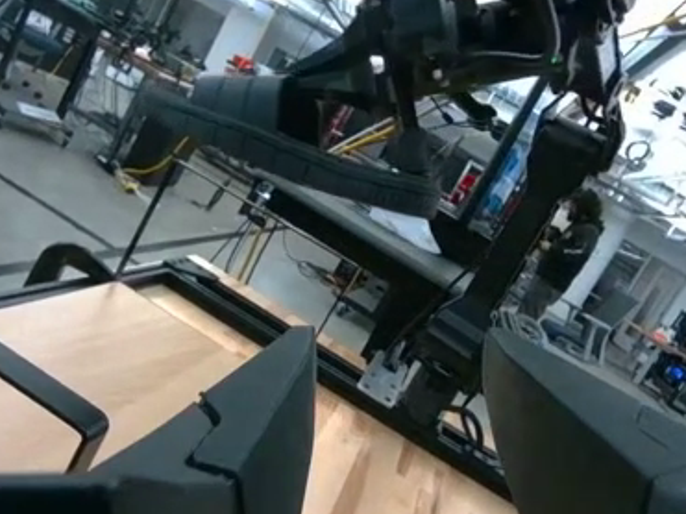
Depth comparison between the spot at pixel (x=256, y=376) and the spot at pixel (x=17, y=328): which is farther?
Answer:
spot at pixel (x=17, y=328)
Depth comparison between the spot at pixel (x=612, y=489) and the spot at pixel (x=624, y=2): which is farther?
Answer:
spot at pixel (x=624, y=2)
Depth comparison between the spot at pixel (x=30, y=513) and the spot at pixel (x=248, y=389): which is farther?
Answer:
spot at pixel (x=248, y=389)
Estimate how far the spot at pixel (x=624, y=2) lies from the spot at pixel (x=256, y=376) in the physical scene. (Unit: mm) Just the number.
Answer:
432
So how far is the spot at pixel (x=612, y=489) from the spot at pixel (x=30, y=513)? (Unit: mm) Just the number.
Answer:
56
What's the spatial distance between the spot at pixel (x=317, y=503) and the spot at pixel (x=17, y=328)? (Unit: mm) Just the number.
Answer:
280
